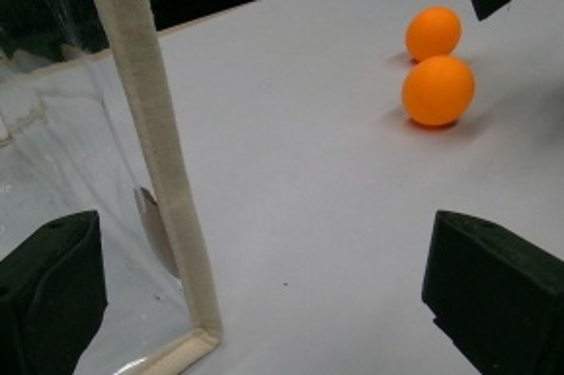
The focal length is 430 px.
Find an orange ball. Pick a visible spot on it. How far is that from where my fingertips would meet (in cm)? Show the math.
Where the fingertips would meet: at (274, 242), depth ≈ 11.2 cm
Orange ball: at (438, 84), depth ≈ 24.3 cm
Ahead = object depth - fingertip depth = 24.3 - 11.2 = 13.1 cm
Right of the fingertips ≈ 10.6 cm
Down from the fingertips ≈ -8.8 cm
Distance = √(ahead² + right² + down²) = √(13.1² + 10.6² + (-8.8)²) = 19.0 cm
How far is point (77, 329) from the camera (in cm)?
8.3
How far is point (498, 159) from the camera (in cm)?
23.7
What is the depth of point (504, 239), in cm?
8.3
